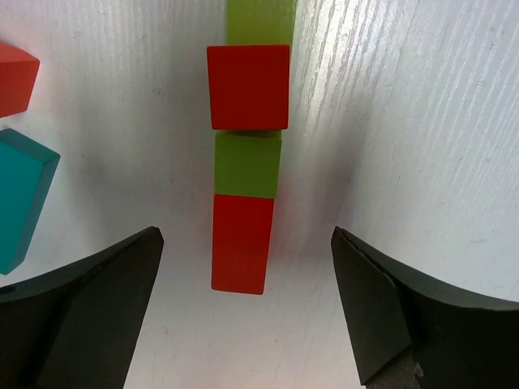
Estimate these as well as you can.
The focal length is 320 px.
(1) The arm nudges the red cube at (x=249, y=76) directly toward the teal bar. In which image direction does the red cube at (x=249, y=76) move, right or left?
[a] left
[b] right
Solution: [a] left
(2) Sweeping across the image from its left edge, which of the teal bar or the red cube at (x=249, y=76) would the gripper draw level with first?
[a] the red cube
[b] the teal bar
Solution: [b] the teal bar
